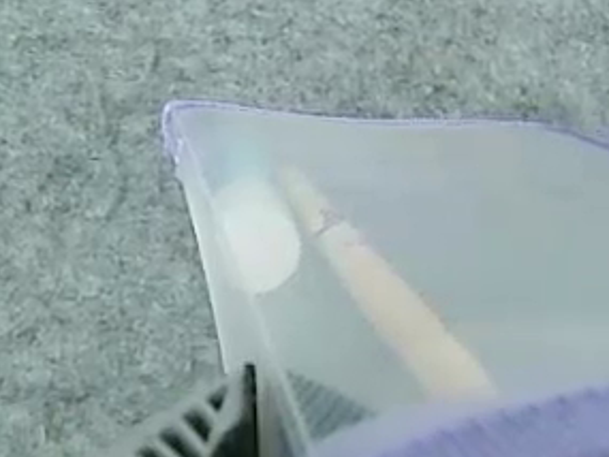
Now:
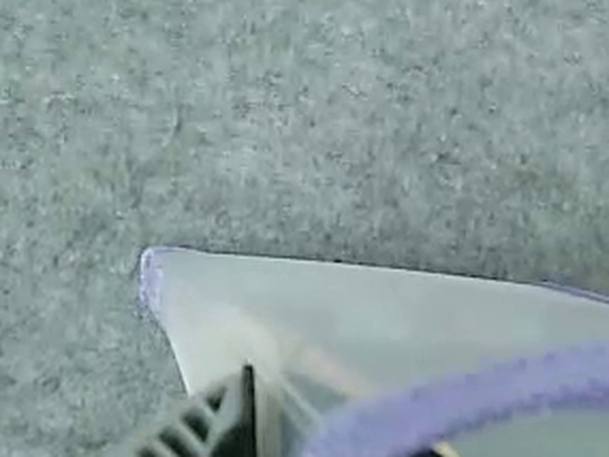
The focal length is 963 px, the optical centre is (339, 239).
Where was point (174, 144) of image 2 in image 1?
[151, 80]
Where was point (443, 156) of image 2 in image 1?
[438, 89]
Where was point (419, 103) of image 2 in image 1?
[411, 34]
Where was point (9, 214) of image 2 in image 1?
out of view
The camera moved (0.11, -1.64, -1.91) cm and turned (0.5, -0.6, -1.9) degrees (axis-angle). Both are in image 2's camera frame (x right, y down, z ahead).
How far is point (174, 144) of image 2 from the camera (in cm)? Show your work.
In image 1: (151, 80)
Lens distortion: small
Corrected for the turn = (151, 80) rotated by (-0.5, 0.6, 1.9) degrees = (167, 83)
Disparity in y = 83 - 144 = -61 px
Pixels from centre = 83 - 239 = -156 px
Depth = (focal length * move down - pixels from centre * move ahead) / disparity = (963 * (-1.64) - (-156) * (-1.91)) / (-61) = (-1579.32 - 297.96) / (-61) = -1877.28 / (-61) = 30.8 cm
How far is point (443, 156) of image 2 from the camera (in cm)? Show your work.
In image 1: (438, 89)
Lens distortion: small
Corrected for the turn = (438, 89) rotated by (-0.5, 0.6, 1.9) degrees = (453, 101)
Disparity in y = 101 - 156 = -55 px
Pixels from centre = 101 - 239 = -138 px
Depth = (focal length * move down - pixels from centre * move ahead) / disparity = (963 * (-1.64) - (-138) * (-1.91)) / (-55) = (-1579.32 - 263.58) / (-55) = -1842.9 / (-55) = 33.5 cm
